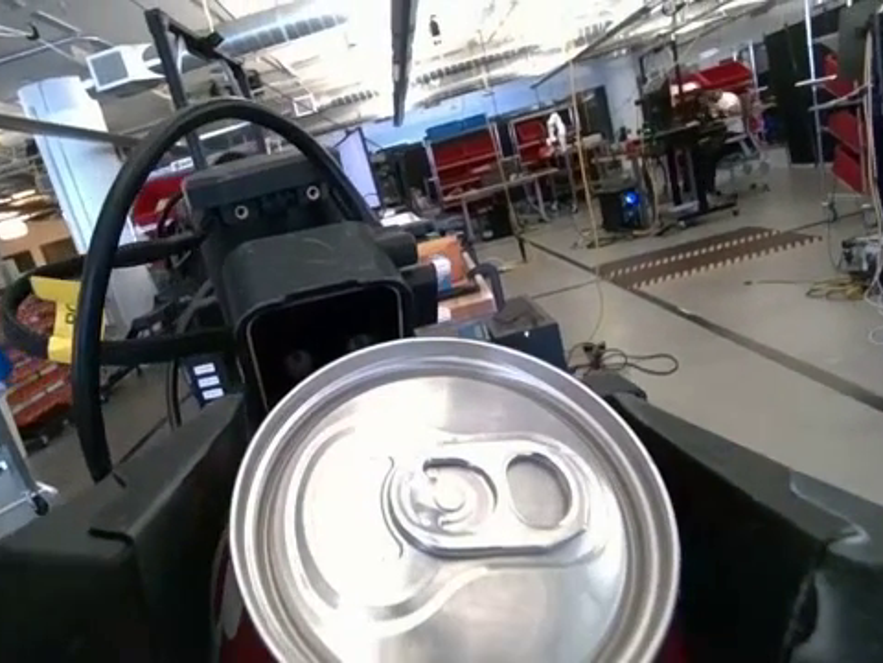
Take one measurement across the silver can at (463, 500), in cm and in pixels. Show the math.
Physical size ≈ 5.4 cm
Edges: (234, 500), (668, 500)
Size in pixels = 668 - 234 = 434 px
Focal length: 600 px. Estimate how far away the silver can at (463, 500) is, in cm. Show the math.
Distance = focal length × physical size / size in pixels = 600 × 5.4 / 434 = 7.5 cm
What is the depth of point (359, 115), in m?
5.653
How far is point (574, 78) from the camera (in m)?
5.548
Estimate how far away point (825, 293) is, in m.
3.174
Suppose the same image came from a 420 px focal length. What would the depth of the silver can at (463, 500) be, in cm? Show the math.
Distance = focal length × physical size / size in pixels = 420 × 5.4 / 434 = 5.2 cm
